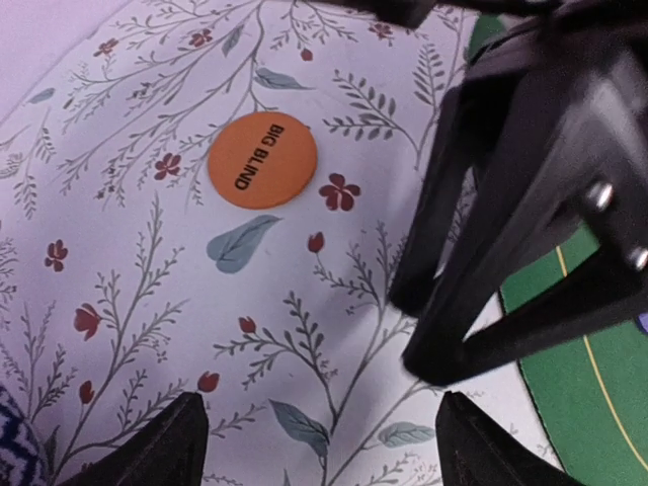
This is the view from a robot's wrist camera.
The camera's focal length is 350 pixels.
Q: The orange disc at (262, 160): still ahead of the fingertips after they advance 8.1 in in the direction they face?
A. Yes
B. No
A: B
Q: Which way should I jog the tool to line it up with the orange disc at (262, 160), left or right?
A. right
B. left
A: B
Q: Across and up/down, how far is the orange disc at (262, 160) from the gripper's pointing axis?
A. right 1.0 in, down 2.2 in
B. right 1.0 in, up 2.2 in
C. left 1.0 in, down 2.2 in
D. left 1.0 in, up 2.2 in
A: D
